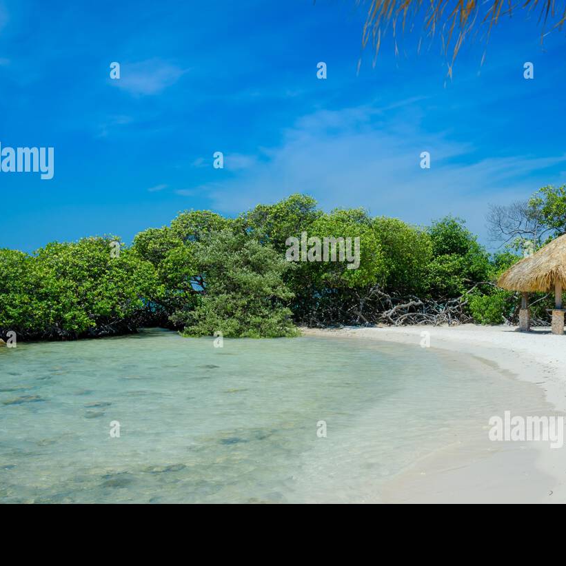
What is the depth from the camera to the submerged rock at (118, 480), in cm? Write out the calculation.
Edges: (103, 482), (133, 479)
Physical span parallel to the image plane ~ 29.6 cm
Span in pixels = sqrt((133 - 103)**2 + (482 - 479)**2) = 30 px
Focal length ~ 520 px
Depth = focal length * physical span / span in pixels = 520 * 29.6 / 30 = 513.1 cm
